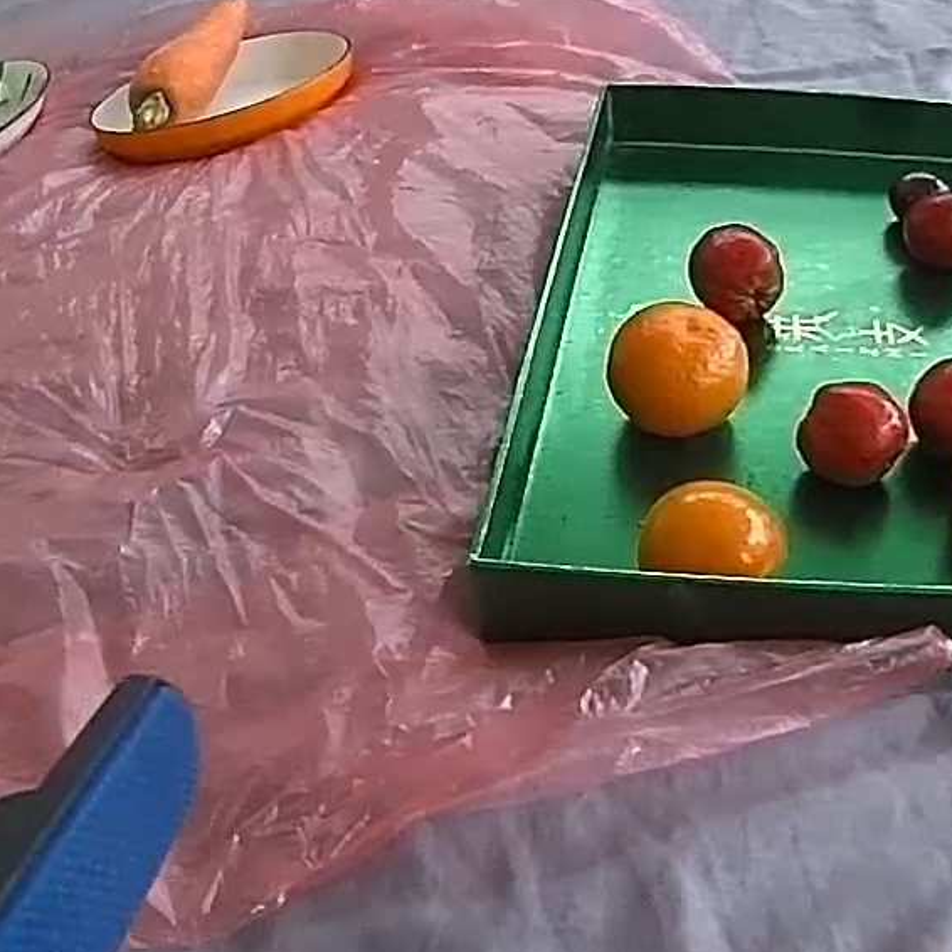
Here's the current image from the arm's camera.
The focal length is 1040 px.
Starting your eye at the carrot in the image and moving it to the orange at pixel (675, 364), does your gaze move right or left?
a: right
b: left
a
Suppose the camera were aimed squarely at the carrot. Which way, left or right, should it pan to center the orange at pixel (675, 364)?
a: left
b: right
b
